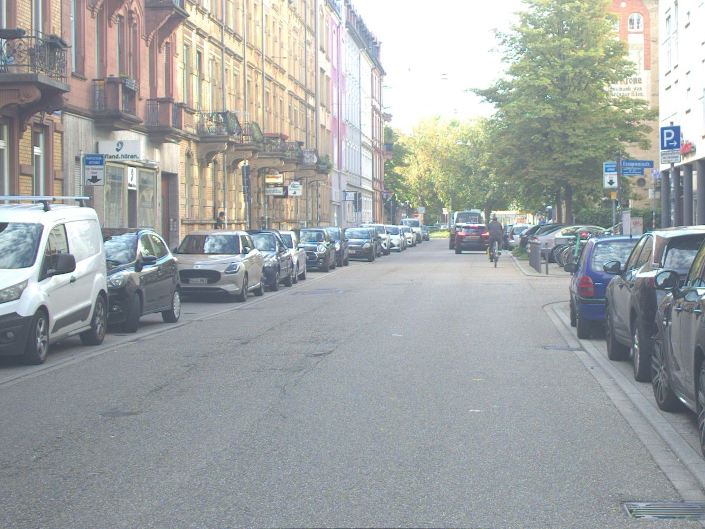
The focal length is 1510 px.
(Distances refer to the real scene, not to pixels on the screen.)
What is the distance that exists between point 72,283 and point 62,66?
13565 millimetres

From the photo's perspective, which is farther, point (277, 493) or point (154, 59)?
point (154, 59)

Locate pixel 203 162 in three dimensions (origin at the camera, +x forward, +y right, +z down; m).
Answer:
(50.58, -4.98, -3.39)

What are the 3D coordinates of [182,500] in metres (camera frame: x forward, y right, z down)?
(8.30, -0.93, 1.28)

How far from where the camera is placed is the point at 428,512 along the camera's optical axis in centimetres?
817

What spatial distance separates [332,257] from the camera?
48879mm

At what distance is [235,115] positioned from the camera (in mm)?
52059

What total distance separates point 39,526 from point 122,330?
14.2m

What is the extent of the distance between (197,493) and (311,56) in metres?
72.2

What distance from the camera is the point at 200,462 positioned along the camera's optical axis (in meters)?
9.69

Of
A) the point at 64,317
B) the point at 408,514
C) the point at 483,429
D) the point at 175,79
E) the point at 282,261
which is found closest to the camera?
the point at 408,514

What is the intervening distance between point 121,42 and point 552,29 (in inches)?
1081

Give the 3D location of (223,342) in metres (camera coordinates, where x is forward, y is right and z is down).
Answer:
(19.24, -1.64, 0.98)

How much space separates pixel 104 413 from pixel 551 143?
5311 centimetres

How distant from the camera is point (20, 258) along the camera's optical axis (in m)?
18.8

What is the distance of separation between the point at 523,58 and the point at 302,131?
14.1m

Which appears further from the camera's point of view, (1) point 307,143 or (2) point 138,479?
(1) point 307,143

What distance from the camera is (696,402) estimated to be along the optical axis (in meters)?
11.1

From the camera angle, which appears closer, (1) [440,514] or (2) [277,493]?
(1) [440,514]

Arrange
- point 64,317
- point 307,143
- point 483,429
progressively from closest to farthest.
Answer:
point 483,429, point 64,317, point 307,143

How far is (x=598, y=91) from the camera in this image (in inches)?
2458

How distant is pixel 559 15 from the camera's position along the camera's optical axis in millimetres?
62707

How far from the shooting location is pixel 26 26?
31393mm
